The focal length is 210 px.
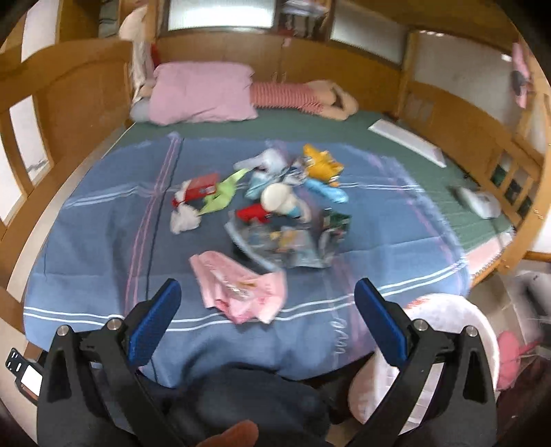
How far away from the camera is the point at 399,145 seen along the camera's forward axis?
3.013 ft

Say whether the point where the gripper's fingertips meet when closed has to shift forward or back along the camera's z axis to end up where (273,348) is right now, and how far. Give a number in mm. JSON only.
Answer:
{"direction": "forward", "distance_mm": 116}

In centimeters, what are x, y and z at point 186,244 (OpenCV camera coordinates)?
(-14.1, 4.0, 35.3)

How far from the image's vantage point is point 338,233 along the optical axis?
36.7cm

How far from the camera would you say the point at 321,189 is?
0.483 meters

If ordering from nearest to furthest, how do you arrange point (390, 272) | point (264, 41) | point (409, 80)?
point (390, 272) < point (264, 41) < point (409, 80)

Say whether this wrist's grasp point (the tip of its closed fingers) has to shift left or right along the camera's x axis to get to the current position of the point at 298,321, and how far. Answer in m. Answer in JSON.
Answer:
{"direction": "right", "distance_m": 0.044}

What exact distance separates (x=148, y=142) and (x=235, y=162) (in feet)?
1.124

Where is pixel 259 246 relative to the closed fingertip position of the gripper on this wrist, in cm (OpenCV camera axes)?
(-1.1, 0.3, 18.6)

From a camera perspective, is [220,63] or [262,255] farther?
[220,63]

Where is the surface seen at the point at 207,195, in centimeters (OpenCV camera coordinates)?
(-11.8, -5.3, 40.9)

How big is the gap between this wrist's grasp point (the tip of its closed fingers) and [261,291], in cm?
15.1

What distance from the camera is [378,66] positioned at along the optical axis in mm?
1177

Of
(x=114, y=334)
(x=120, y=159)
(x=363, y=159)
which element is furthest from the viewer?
(x=363, y=159)

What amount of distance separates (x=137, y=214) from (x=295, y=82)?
4.539ft

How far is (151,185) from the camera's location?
0.456 metres

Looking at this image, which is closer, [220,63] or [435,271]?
[435,271]

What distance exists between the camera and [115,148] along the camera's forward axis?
61.9cm

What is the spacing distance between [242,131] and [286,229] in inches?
21.57

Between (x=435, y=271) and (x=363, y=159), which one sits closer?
(x=435, y=271)

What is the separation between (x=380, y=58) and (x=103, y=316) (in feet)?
6.757

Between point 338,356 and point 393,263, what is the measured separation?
20.9 cm

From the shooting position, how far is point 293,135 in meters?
0.763

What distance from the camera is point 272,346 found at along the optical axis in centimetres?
24.7

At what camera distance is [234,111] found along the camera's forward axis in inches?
32.03

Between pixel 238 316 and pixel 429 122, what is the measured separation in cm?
175.1

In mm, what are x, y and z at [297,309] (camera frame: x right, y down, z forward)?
(43, 127, 285)
